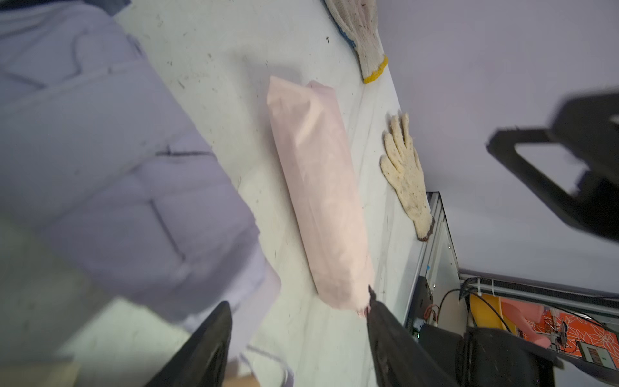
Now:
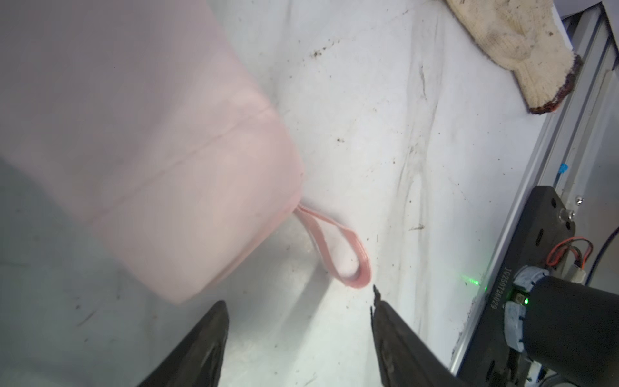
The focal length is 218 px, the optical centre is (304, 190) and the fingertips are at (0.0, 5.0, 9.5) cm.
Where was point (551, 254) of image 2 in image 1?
[425, 313]
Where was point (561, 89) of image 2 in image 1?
[428, 232]
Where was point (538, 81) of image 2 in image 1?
[421, 226]
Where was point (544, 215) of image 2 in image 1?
[422, 291]
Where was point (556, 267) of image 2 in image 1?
[427, 319]
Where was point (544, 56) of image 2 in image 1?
[423, 217]
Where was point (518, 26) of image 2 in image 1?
[416, 204]
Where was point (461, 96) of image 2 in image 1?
[398, 230]
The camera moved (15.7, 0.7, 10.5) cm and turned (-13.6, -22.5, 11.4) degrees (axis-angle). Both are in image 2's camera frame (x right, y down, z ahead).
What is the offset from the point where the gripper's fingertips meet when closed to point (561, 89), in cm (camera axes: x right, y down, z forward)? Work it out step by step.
Same point in image 1: (428, 232)
Lens distortion: small, but non-square pixels can throw off triangulation
Estimated depth ≈ 18.1 cm
Right of the camera ≈ 21.5 cm
Down from the camera ≈ -7.9 cm
From the fingertips = (right, down, depth) - fingertips = (21.5, -7.9, 18.1) - (0.0, 5.0, 9.5) = (21.5, -12.9, 8.6) cm
Would closing now pinch that exact spot? no
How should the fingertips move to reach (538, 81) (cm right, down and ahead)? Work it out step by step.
Same point in image 1: (421, 226)
Lens distortion: small, but non-square pixels can throw off triangulation
Estimated depth ≈ 17.7 cm
Right of the camera ≈ 19.1 cm
Down from the camera ≈ -8.4 cm
From the fingertips = (right, down, depth) - fingertips = (19.1, -8.4, 17.7) - (0.0, 5.0, 9.5) = (19.1, -13.4, 8.2) cm
Would closing now pinch that exact spot? no
